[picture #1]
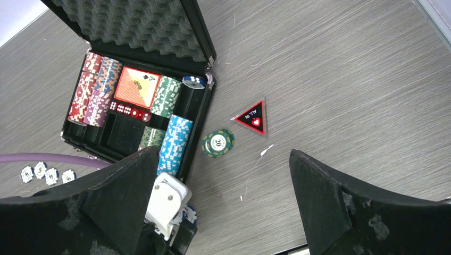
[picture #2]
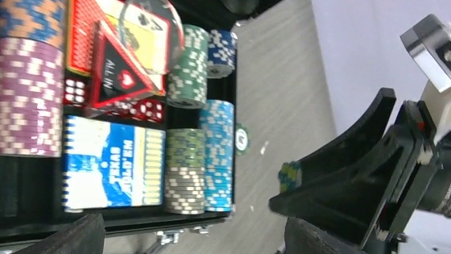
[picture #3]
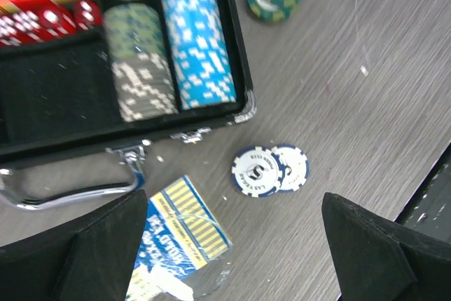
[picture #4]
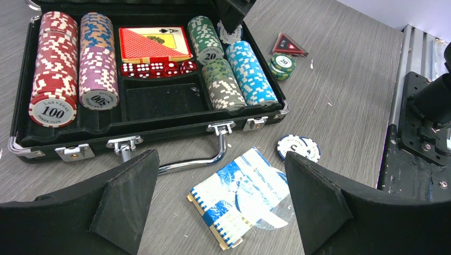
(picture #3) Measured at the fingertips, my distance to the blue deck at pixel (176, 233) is 9.6 centimeters.
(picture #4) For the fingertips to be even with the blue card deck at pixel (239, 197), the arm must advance 1.3 centimeters.
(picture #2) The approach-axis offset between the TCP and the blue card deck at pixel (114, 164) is 9.7 centimeters.
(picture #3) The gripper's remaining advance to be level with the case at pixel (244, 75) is 10.4 centimeters.
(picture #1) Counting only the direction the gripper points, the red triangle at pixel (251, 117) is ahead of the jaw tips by 17.3 centimeters.
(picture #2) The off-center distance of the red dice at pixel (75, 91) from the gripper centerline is 8.2 centimeters to the left.
